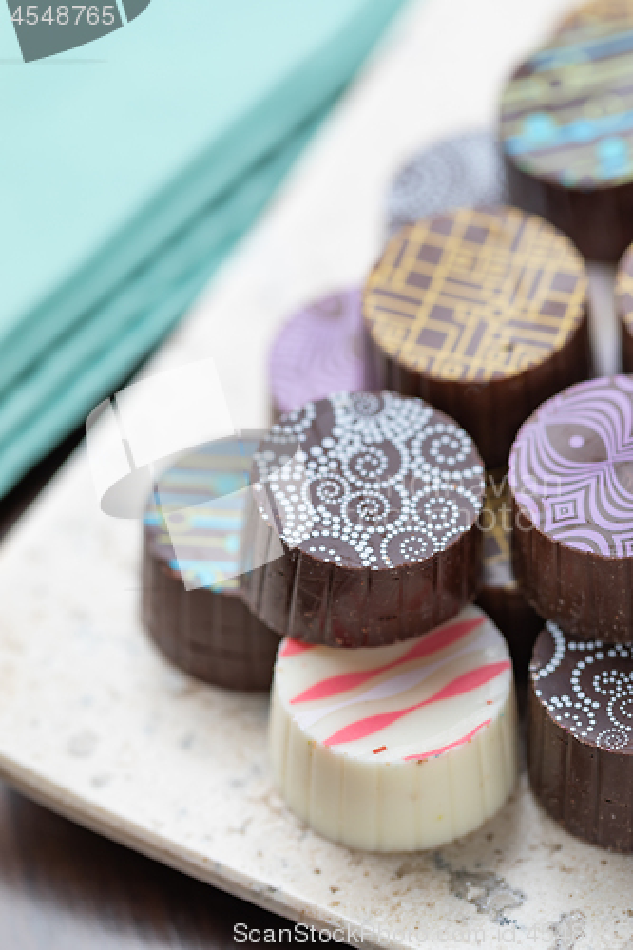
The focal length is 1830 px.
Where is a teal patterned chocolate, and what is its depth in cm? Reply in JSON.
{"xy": [202, 515], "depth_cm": 23.0}
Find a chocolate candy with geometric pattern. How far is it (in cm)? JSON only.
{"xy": [479, 318], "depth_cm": 22.5}
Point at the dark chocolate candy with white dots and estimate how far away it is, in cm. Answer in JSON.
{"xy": [365, 521], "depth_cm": 20.4}
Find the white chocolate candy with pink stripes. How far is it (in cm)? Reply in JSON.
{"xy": [396, 736], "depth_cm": 20.6}
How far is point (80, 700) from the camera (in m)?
0.231
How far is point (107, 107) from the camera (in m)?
0.264
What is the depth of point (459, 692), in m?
0.210
